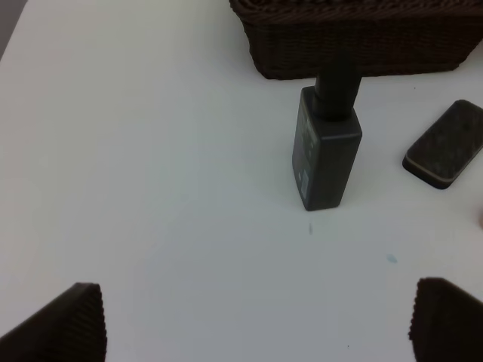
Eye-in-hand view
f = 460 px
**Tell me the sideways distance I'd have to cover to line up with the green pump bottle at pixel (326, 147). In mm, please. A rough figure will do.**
58 millimetres right

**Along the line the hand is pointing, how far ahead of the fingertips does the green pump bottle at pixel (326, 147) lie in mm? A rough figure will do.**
222 millimetres

